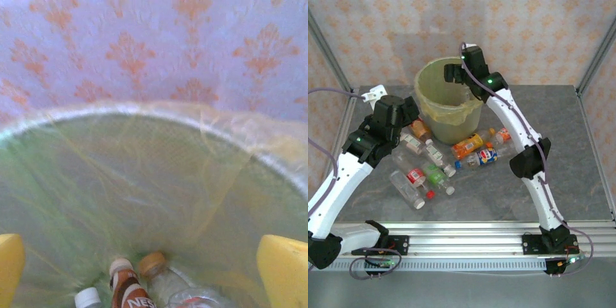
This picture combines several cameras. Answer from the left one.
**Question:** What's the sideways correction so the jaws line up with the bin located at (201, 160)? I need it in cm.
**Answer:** Right 3.6cm

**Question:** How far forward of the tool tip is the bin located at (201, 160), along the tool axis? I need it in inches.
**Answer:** 2.4in

